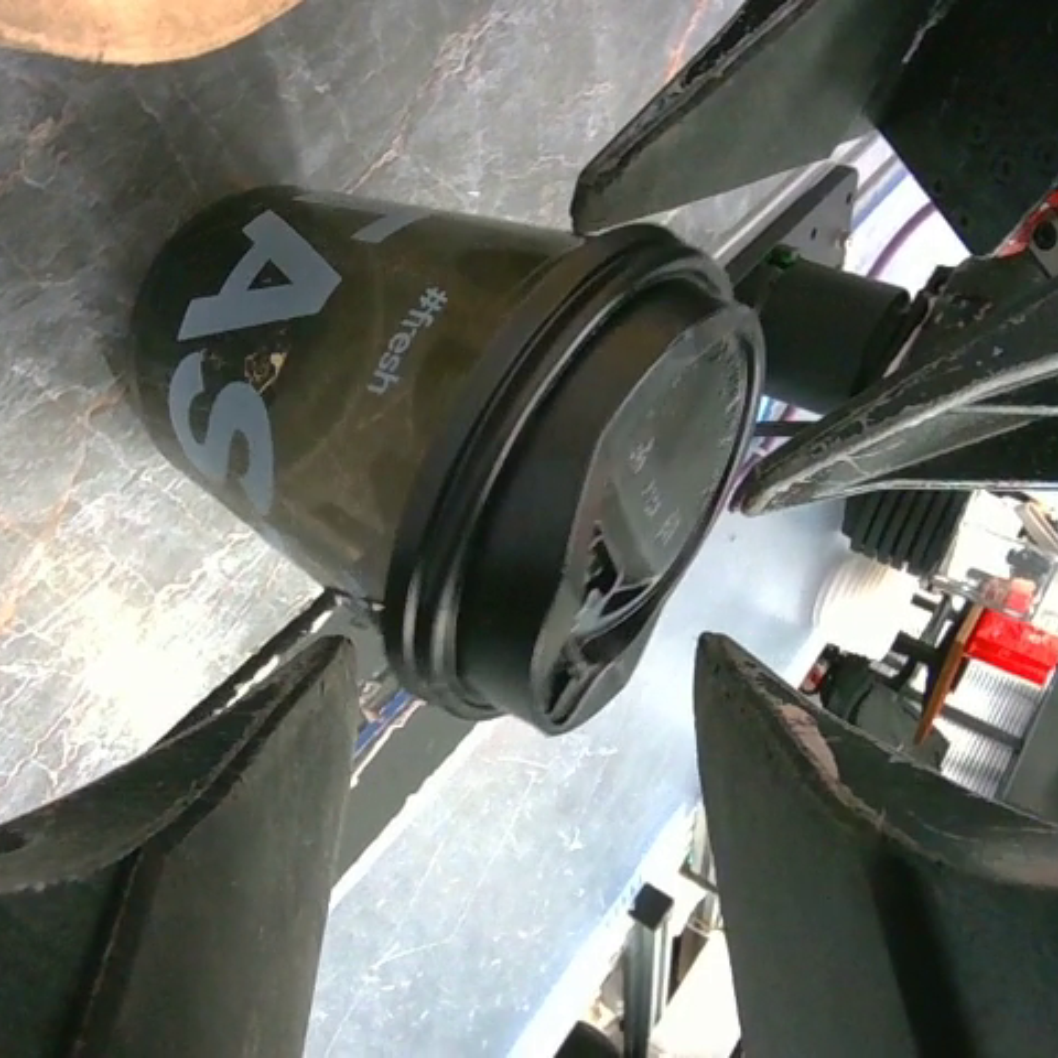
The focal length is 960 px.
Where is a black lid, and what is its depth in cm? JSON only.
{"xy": [547, 549], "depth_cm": 13.2}
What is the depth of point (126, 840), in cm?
7.3
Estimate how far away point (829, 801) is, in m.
0.084
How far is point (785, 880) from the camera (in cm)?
9.5
